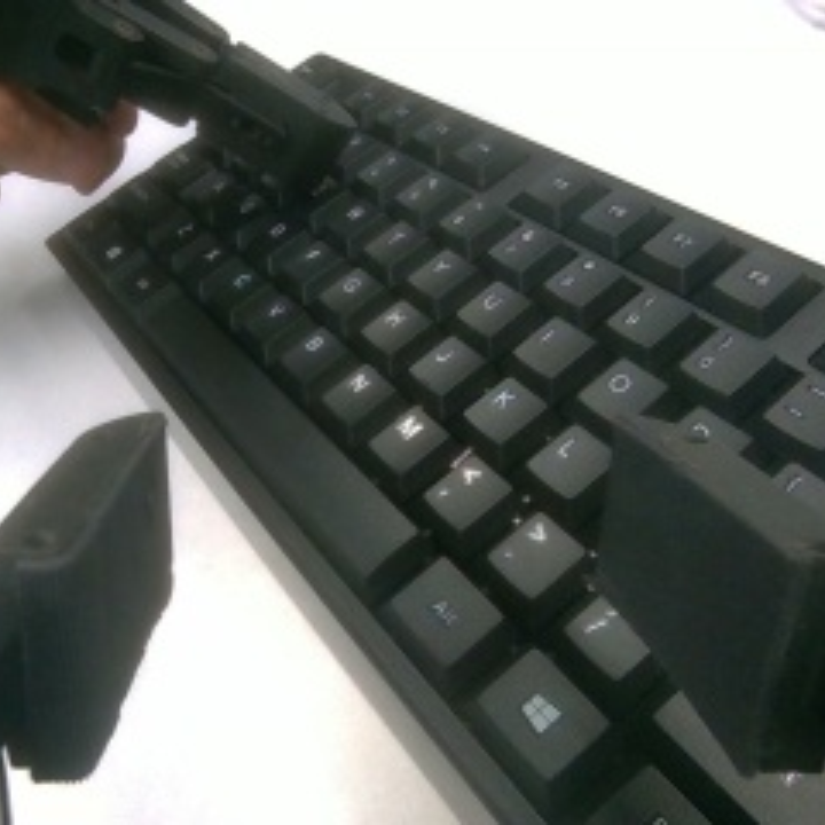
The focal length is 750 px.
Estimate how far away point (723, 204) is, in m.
0.207
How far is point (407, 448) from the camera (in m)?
0.161
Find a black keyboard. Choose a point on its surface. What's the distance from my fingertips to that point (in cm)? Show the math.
Where the fingertips would meet: at (377, 456), depth: about 11.2 cm
Black keyboard: at (397, 331), depth: about 18.2 cm
Forward = object depth - fingertip depth = 18.2 - 11.2 = 7.0 cm
Right of the fingertips: about 1.0 cm
Down from the fingertips: about -2.6 cm
Total distance = sqrt(forward^2 + right^2 + down^2) = sqrt(7.0^2 + 1.0^2 + (-2.6)^2) = 7.5 cm
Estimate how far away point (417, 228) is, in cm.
20.9
